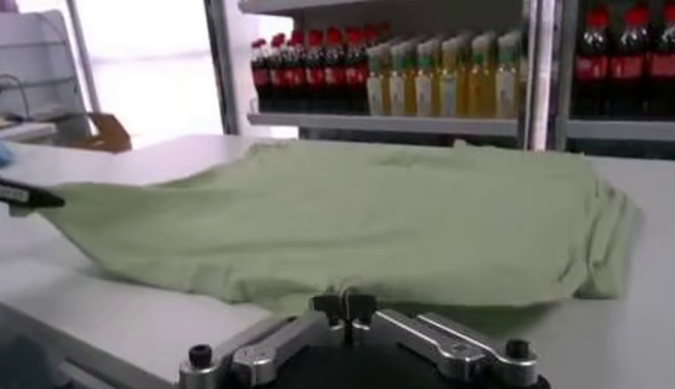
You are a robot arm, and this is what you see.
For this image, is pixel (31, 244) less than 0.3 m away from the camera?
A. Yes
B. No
B

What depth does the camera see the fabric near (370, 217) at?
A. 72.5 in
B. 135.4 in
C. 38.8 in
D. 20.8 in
D

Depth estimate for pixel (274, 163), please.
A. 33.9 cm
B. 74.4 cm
B

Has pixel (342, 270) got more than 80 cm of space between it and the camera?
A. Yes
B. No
B

